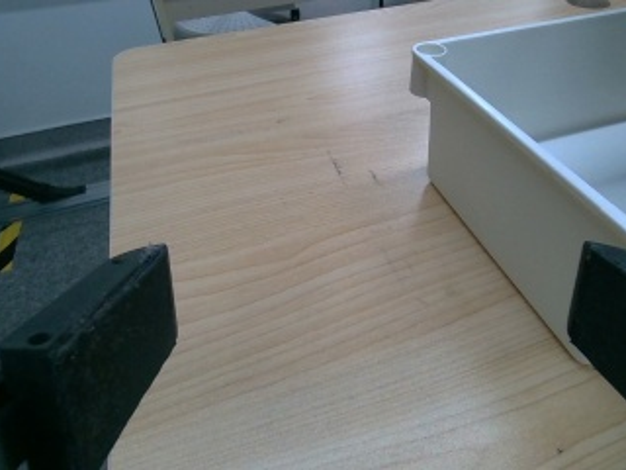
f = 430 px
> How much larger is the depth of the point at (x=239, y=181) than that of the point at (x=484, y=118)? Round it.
10 centimeters behind.
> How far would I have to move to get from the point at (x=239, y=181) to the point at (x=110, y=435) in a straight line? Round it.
Best guess: 23 centimeters.
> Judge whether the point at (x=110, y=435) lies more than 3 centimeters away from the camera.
Yes
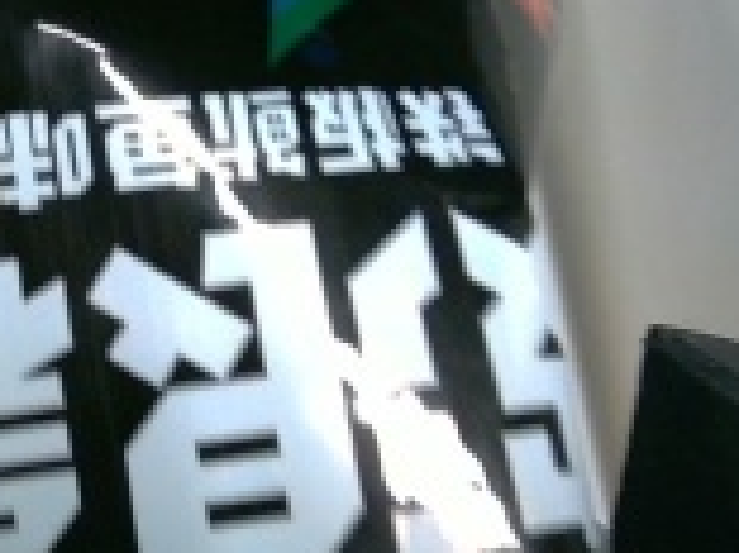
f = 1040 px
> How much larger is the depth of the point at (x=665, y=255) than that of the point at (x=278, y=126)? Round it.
11 centimeters behind.
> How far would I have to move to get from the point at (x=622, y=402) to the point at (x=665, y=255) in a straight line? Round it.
Best guess: 3 centimeters.
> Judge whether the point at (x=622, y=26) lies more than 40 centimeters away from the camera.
No
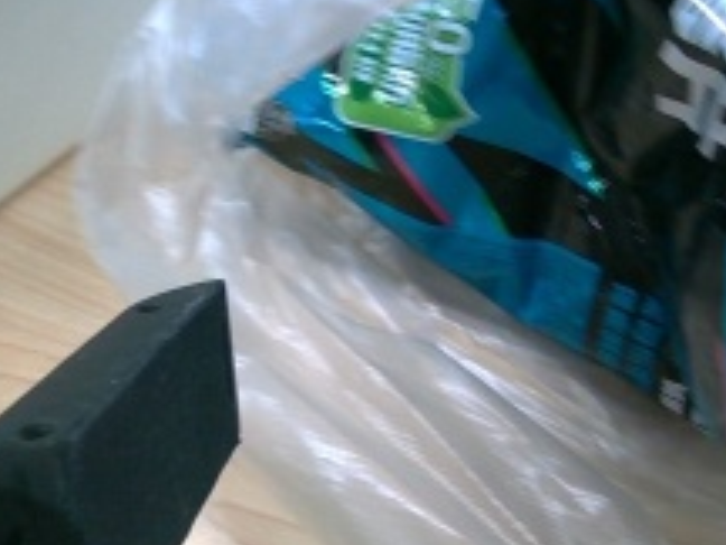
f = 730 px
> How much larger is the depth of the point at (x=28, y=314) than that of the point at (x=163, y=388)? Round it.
13 centimeters behind.
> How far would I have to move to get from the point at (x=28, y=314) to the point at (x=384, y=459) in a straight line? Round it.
Best guess: 11 centimeters.
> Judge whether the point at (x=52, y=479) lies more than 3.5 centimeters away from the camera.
Yes
